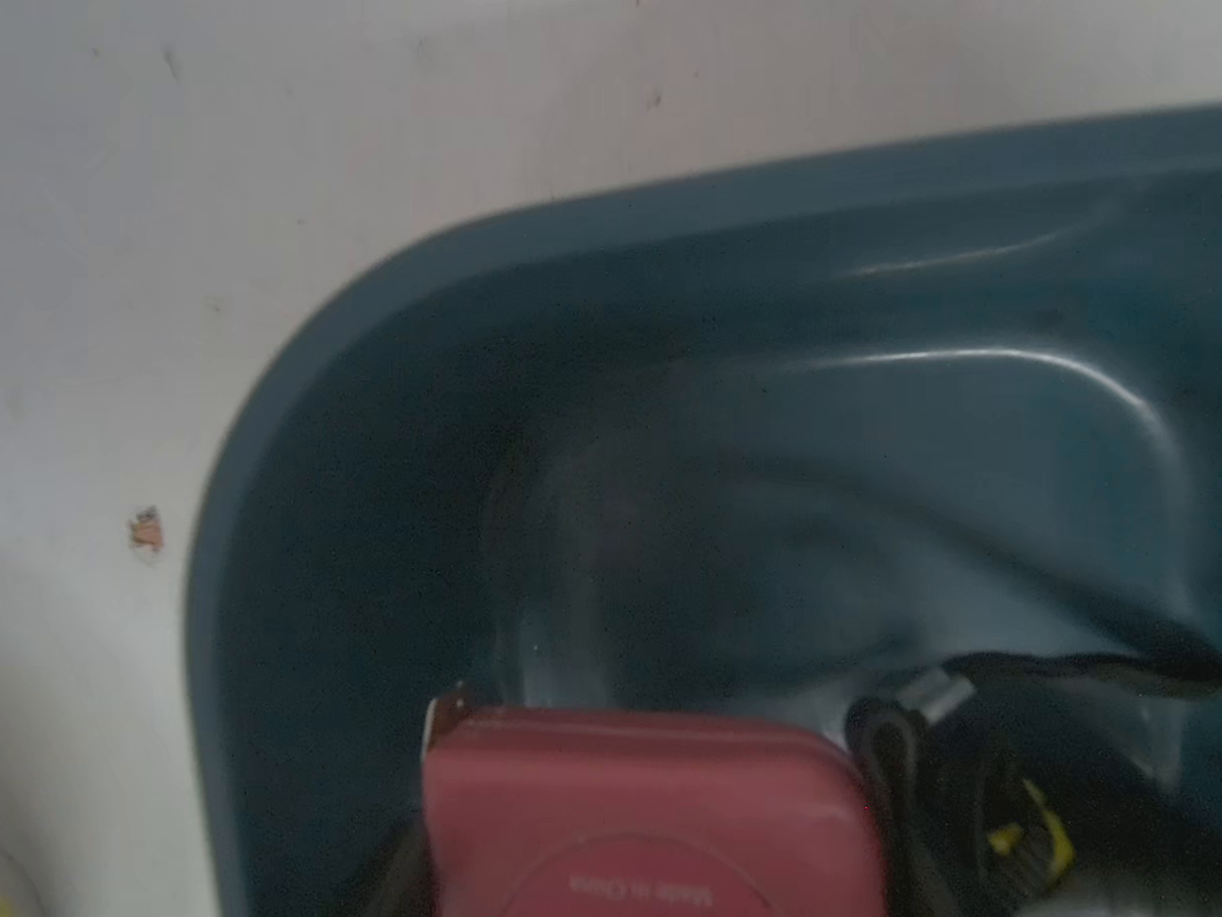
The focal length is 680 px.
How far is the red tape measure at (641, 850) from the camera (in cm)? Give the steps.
Real size ≈ 5.5 cm
Edges: (426, 850), (882, 850)
Size in pixels = 882 − 426 = 456 px
Depth = focal length × real size / size in pixels = 680 × 5.5 / 456 = 8.2 cm
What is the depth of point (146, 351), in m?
0.152
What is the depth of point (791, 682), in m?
0.133
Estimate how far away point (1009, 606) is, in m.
0.126
